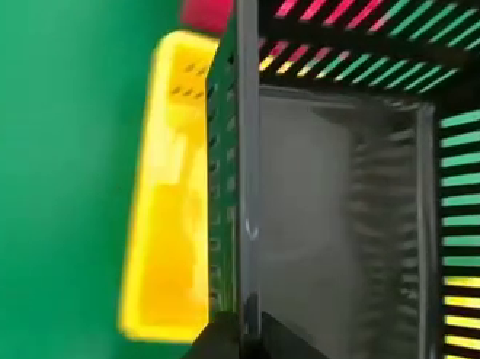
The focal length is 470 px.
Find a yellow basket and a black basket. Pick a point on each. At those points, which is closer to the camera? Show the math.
Yellow basket: pixel (165, 285), depth ~ 27.2 cm
Black basket: pixel (416, 102), depth ~ 18.9 cm
Depths: 18.9 < 27.2
Closer: black basket
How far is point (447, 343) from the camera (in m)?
0.185
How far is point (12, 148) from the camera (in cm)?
26.1
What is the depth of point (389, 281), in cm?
18.6
